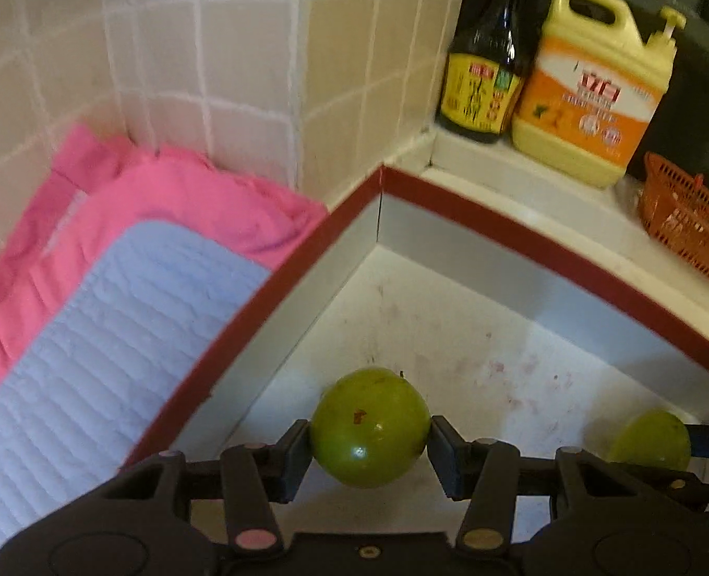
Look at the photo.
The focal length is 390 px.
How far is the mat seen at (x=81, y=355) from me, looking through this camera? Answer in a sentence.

The image puts the mat seen at (x=81, y=355) at a depth of 8.0 inches.

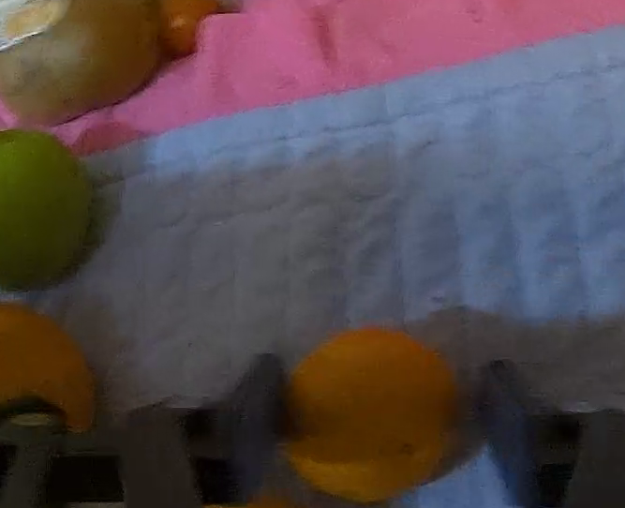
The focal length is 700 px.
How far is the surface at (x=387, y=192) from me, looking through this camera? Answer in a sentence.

The image puts the surface at (x=387, y=192) at a depth of 7.6 inches.

